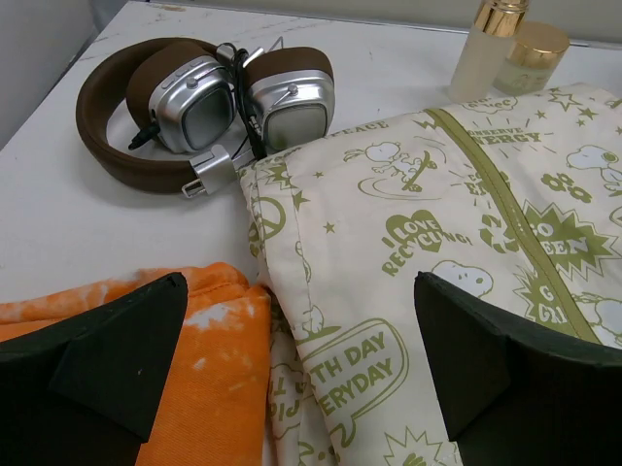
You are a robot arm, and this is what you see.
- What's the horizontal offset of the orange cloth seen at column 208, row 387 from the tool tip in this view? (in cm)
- Left 4.2 cm
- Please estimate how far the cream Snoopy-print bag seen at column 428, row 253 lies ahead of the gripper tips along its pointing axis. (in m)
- 0.042 m
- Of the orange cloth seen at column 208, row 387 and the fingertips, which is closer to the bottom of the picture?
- The orange cloth seen at column 208, row 387
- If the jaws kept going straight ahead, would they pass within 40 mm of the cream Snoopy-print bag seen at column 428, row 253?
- No
